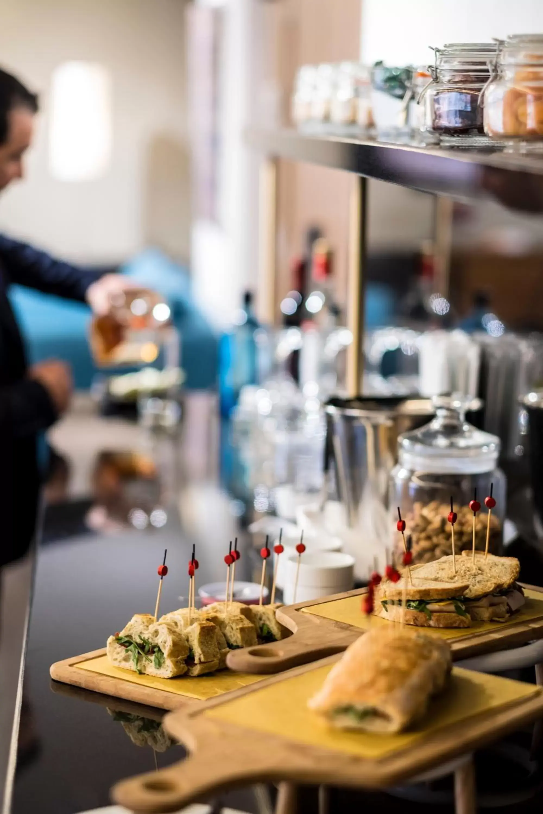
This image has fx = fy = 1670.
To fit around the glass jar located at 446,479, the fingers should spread fifteen centimetres.
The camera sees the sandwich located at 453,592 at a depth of one hundred eighty-nine centimetres.
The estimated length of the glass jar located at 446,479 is twenty-one centimetres.
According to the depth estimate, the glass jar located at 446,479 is two hundred twenty-three centimetres from the camera.
